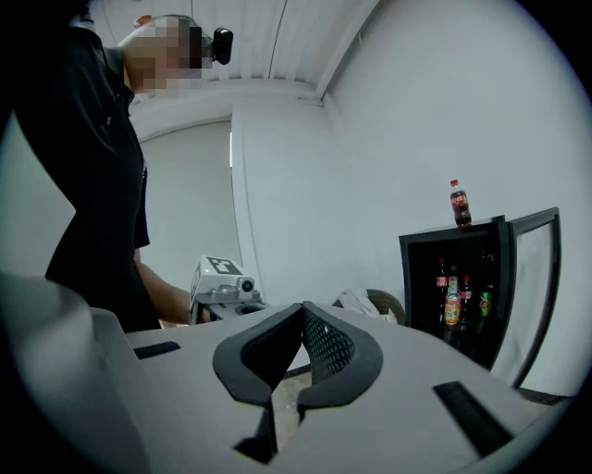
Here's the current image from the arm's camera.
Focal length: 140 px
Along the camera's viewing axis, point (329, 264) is 107.3 centimeters out.
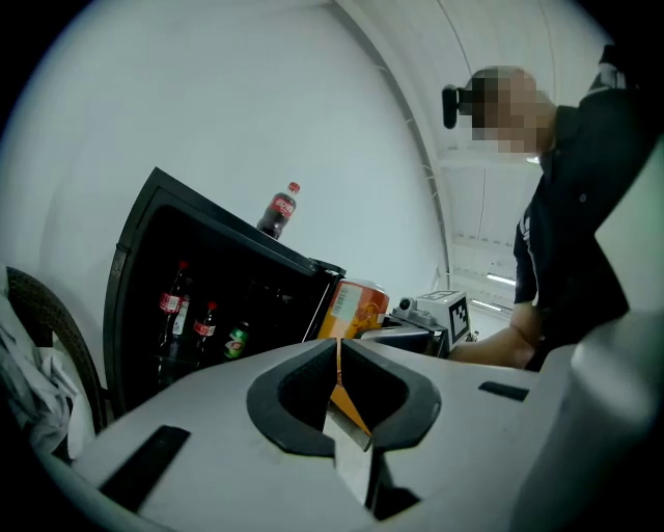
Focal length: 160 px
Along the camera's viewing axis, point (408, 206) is 139.4 centimeters out.
